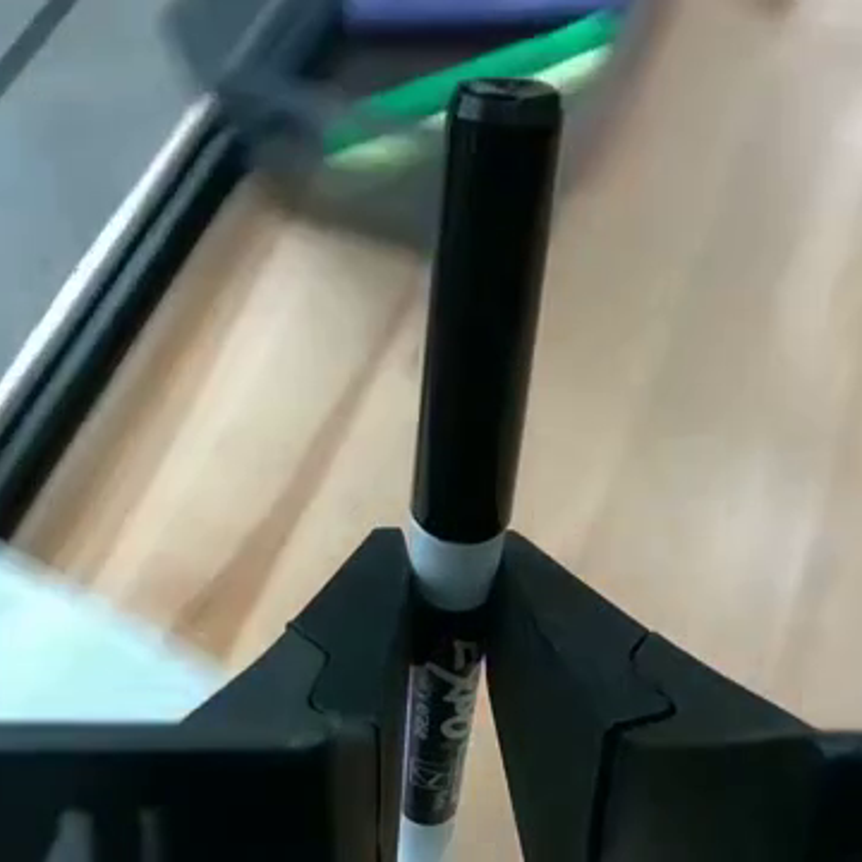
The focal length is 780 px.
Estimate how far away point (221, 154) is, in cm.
31.8
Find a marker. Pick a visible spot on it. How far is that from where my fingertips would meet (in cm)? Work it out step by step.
Where the fingertips would meet: pixel (457, 572), depth ≈ 11.0 cm
Marker: pixel (506, 108), depth ≈ 6.8 cm
Ahead = object depth - fingertip depth = 6.8 - 11.0 = -4.2 cm
Right of the fingertips ≈ 0.0 cm
Down from the fingertips ≈ -4.8 cm
Distance = √(ahead² + right² + down²) = √((-4.2)² + 0.0² + (-4.8)²) = 6.4 cm
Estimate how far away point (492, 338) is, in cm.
7.7
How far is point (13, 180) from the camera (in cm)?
155.9
